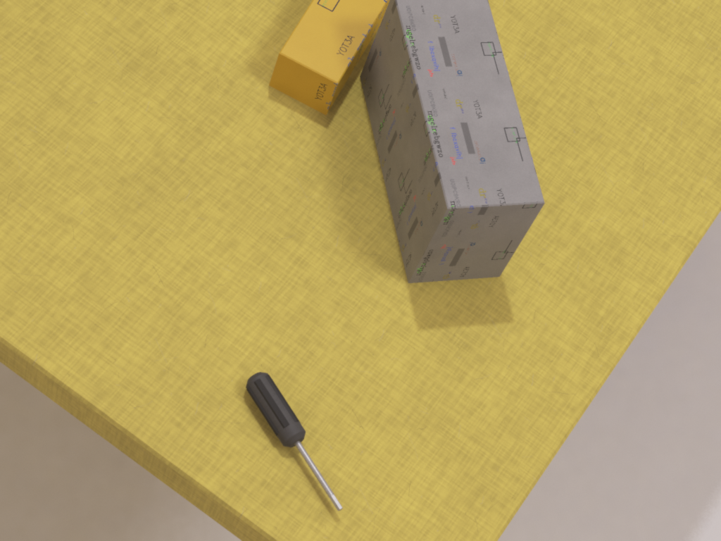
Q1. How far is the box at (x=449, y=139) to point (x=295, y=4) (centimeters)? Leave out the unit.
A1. 20.7

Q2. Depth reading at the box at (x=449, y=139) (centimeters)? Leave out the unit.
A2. 109.3

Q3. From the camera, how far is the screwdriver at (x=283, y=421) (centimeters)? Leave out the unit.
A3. 106.3

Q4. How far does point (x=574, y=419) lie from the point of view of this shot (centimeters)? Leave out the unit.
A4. 112.9

